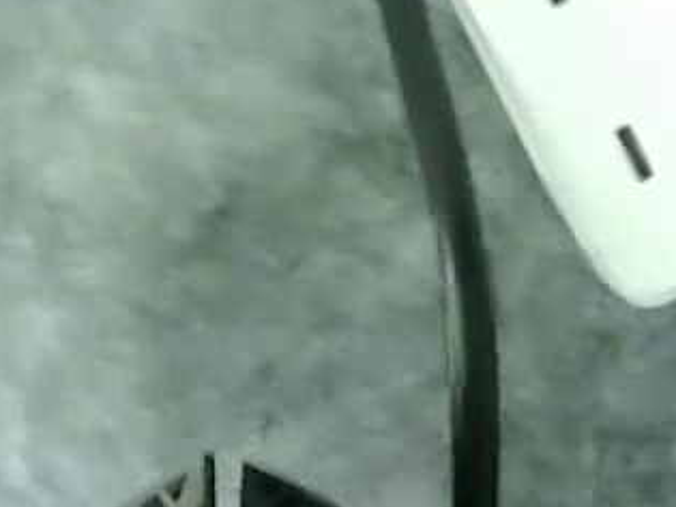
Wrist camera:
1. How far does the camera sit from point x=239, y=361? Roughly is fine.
14 centimetres
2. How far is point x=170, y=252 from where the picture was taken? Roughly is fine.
14 centimetres
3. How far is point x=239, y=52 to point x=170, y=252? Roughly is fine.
3 centimetres
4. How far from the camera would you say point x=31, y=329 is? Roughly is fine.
15 centimetres
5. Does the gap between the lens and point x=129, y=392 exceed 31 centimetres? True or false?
false
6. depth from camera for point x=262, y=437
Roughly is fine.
14 centimetres
